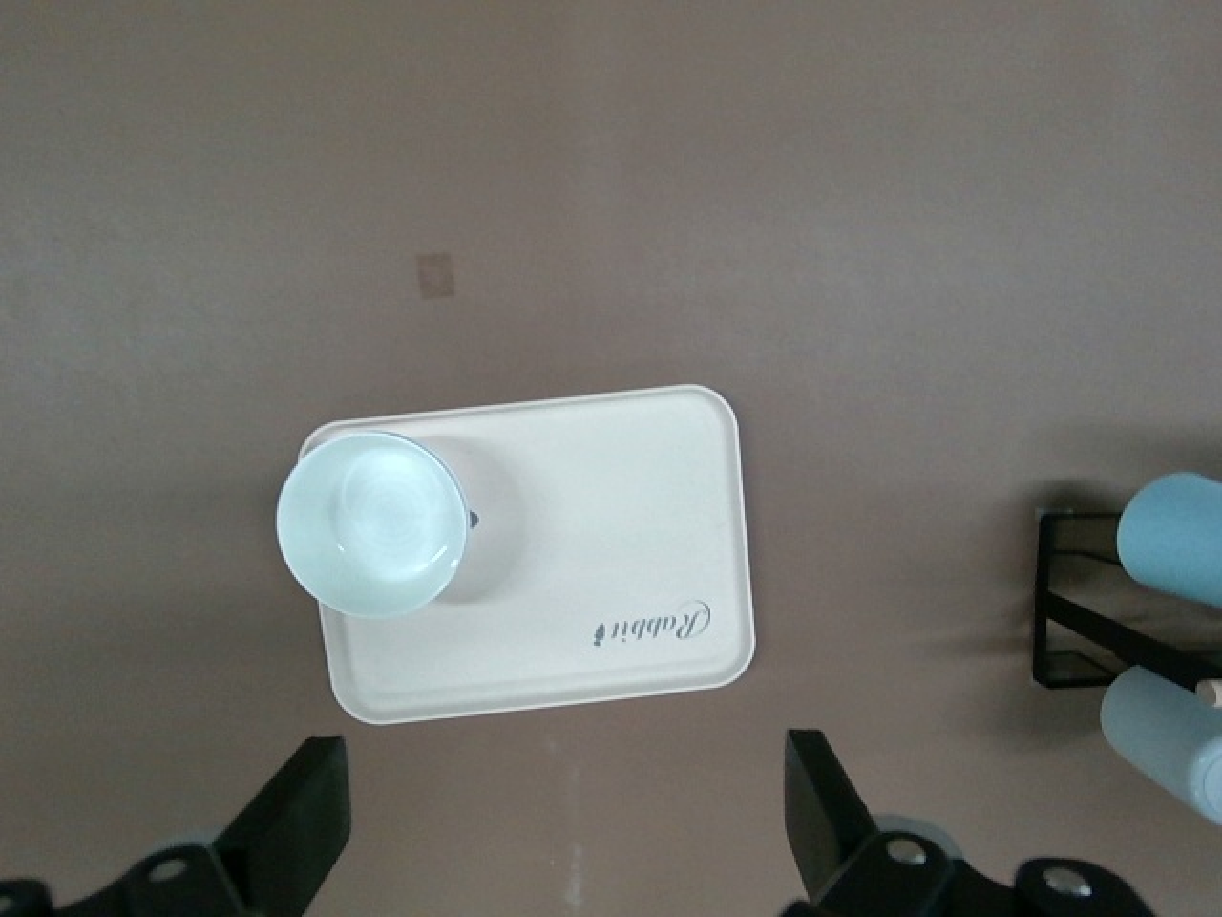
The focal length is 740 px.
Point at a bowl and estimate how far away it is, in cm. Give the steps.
Pixel: (373, 522)
Opposite edges: (277, 525), (468, 525)
Size in the image = 468 − 277 = 191 px
True size ≈ 11.9 cm
Distance from the camera = focal length × true size / size in the image = 740 × 11.9 / 191 = 46.1 cm
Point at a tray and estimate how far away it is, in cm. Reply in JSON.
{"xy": [611, 518], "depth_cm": 53.0}
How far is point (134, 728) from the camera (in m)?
0.537
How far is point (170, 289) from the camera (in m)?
0.503
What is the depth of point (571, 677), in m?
0.541
